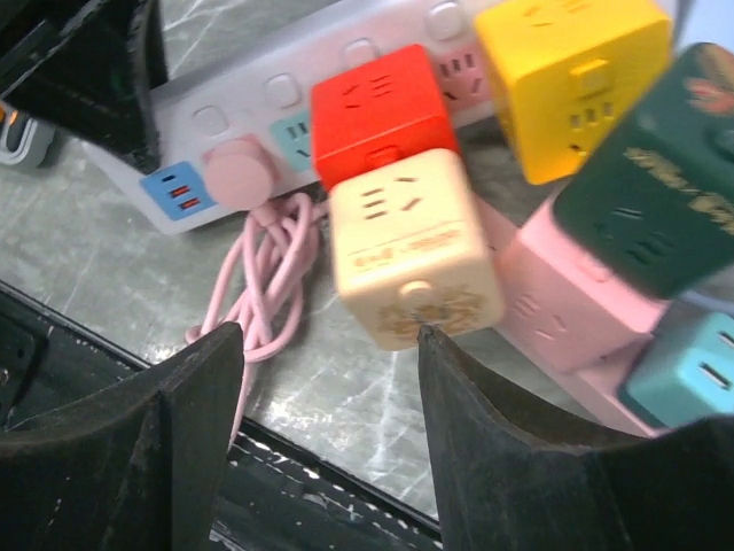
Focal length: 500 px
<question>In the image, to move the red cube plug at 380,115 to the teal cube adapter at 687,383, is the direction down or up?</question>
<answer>down</answer>
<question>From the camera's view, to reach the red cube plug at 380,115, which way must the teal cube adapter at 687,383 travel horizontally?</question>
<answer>left</answer>
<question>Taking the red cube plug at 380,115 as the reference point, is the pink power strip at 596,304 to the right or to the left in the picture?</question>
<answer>right</answer>
